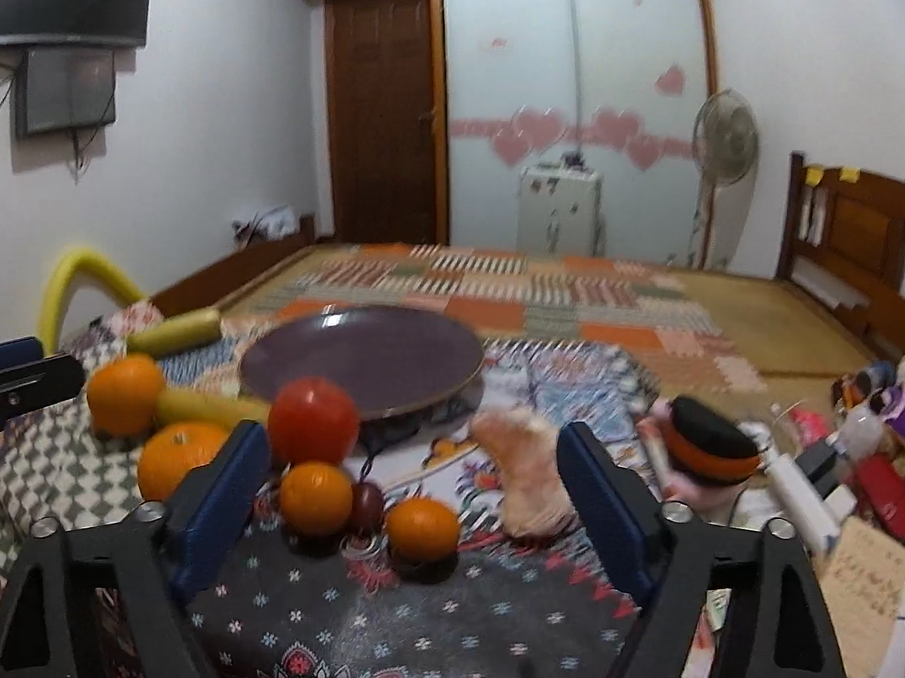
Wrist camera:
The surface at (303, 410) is 5cm above the tabletop.
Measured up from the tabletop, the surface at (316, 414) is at 5cm.
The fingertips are 9cm off the tabletop.
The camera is 17cm above the tabletop.
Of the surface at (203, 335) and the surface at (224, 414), the surface at (203, 335) is lower.
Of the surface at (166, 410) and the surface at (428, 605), the surface at (428, 605) is lower.
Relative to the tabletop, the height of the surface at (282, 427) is 5cm.
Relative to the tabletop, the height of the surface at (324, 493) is 3cm.
